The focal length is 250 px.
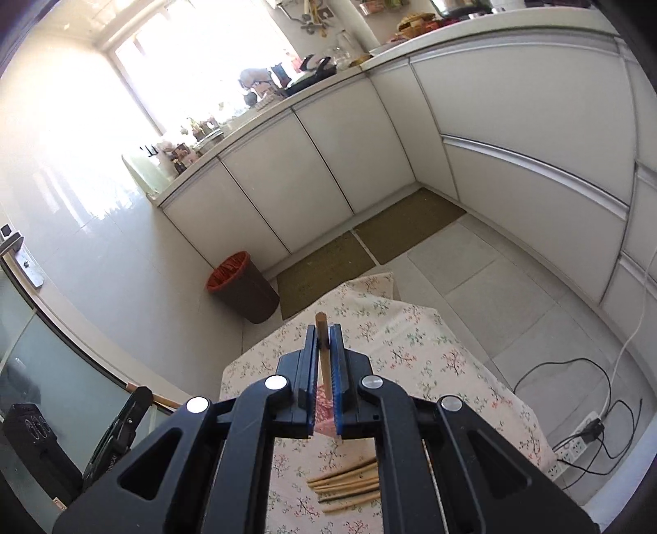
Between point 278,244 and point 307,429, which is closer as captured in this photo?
point 307,429

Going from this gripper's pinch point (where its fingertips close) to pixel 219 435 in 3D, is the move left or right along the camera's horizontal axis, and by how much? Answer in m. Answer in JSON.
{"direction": "left", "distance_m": 0.035}

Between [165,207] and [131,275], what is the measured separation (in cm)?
49.8

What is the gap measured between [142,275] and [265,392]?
3.123ft

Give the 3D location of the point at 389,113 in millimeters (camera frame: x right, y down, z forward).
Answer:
(313, -765, 1022)

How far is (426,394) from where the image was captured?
0.388 m

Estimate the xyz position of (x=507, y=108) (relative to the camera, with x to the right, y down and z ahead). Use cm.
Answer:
(44.7, -39.9, 39.7)

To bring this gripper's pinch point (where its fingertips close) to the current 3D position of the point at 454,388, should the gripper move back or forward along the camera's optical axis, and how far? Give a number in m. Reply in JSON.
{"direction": "forward", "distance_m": 0.237}

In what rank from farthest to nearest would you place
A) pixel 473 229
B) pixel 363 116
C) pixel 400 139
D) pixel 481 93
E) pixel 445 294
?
pixel 400 139 > pixel 363 116 > pixel 473 229 > pixel 445 294 > pixel 481 93

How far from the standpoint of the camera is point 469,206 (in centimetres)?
90.6

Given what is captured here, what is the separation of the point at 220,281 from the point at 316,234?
56.1 cm

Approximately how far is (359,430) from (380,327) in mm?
504

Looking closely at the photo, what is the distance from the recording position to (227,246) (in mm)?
1258

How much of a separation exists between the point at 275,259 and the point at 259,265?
0.097 metres

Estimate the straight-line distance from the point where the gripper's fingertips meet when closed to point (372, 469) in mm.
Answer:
373

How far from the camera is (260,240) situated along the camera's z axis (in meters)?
1.285

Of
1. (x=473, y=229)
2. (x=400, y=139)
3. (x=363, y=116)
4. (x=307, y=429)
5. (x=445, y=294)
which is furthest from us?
(x=400, y=139)

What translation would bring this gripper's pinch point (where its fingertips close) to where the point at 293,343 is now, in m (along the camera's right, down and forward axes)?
(-0.081, 0.150, 0.505)

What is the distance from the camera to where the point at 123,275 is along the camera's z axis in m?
0.666

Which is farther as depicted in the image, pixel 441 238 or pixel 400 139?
pixel 400 139

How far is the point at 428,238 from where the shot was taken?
1043mm

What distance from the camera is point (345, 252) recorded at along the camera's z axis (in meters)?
1.275

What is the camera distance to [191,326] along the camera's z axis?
35.58 inches

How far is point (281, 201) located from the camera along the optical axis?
1.193 meters

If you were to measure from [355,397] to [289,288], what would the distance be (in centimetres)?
124.4

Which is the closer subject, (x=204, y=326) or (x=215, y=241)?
(x=204, y=326)

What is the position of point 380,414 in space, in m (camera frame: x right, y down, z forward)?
(0.017, 0.042, 0.065)
